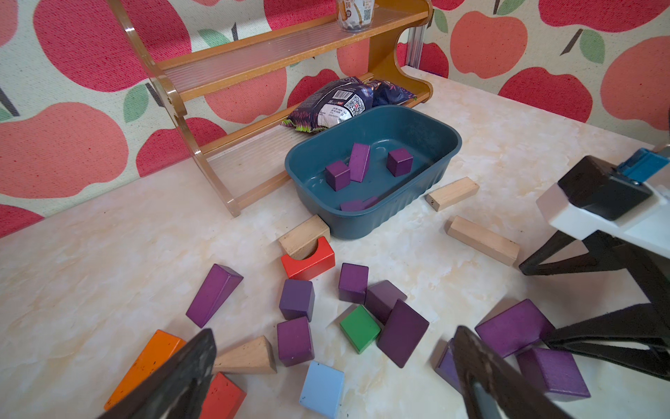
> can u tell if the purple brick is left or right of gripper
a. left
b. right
a
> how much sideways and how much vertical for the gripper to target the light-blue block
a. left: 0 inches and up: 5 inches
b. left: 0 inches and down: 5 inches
b
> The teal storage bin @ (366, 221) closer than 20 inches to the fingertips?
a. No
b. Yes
b
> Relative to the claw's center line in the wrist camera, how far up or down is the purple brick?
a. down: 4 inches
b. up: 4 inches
a
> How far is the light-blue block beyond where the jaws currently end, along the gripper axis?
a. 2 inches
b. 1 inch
a
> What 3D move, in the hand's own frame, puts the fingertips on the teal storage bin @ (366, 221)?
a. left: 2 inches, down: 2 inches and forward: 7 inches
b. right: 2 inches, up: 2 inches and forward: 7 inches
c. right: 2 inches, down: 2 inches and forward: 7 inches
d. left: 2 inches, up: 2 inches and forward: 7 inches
c
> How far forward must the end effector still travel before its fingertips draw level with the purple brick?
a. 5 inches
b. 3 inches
b
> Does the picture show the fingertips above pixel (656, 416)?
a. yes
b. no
a
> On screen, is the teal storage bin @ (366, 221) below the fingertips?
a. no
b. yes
a
